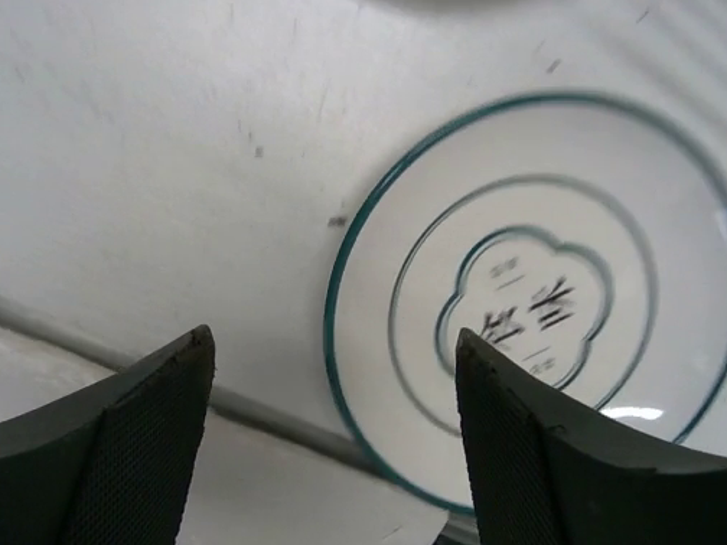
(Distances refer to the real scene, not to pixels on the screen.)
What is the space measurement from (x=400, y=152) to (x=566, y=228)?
0.087 meters

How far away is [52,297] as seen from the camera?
0.794ft

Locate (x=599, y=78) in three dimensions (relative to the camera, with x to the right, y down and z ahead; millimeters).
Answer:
(105, -87, 253)

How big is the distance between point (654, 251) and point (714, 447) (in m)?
0.125

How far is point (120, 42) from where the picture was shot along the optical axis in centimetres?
22.3

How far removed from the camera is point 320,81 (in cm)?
23.7

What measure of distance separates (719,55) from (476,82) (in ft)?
0.378

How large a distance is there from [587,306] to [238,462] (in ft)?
0.609

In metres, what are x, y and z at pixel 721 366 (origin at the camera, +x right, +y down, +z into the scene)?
(0.191, 0.050, 0.299)

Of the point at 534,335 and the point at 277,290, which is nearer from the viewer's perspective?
the point at 277,290

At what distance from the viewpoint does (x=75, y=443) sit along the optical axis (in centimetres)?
7.7

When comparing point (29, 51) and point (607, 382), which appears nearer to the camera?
point (29, 51)

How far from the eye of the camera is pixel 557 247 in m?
0.268

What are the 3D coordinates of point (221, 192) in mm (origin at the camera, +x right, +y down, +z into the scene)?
(-61, -34, 242)

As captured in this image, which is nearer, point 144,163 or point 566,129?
point 144,163

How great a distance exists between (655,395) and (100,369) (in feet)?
0.909

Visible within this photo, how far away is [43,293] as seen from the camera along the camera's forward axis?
241mm

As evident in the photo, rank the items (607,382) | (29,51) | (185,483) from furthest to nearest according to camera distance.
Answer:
(607,382) → (29,51) → (185,483)

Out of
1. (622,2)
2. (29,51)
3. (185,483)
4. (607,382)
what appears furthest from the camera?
(607,382)

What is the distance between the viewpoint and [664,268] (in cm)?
28.0

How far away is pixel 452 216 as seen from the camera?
25.8 centimetres

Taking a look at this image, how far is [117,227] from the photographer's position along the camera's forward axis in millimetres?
239

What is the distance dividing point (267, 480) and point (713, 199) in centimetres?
25.7
